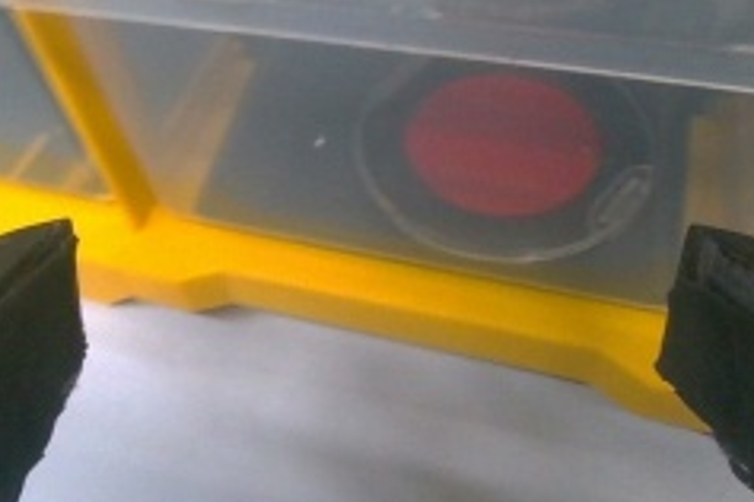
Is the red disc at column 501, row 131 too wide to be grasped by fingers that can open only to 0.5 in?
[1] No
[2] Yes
2
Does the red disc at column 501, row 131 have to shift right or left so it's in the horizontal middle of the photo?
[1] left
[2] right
1
